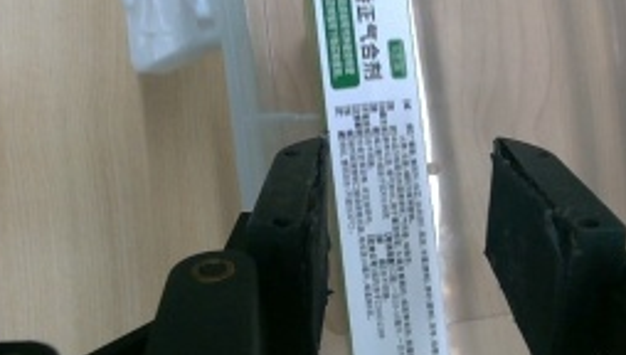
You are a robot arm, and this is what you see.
Work out how far the spot at pixel (504, 247) is from the camera's viewpoint. Report lengths in m.
0.094 m
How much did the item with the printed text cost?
Can't tell from the photo
Is the spot at pixel (504, 321) out past 0.12 m from the camera?
Yes
the box located at (380, 173) or the spot at pixel (427, 89) nearer to camera
The box located at (380, 173)
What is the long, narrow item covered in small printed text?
It is a white product box with Chinese writing and green labels.
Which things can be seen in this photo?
Printed white box, clear plastic container, black gripper jaws, wood-grain surface
